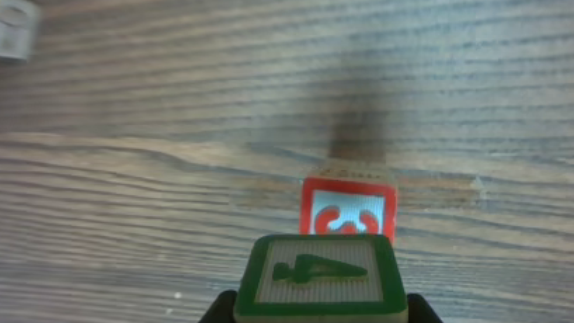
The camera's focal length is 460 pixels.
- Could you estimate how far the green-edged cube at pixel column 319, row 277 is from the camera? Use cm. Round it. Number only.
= 9
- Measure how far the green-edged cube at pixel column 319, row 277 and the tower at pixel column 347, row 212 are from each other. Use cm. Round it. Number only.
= 6
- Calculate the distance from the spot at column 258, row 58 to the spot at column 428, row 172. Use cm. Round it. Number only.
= 10
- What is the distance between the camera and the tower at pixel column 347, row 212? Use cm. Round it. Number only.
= 14
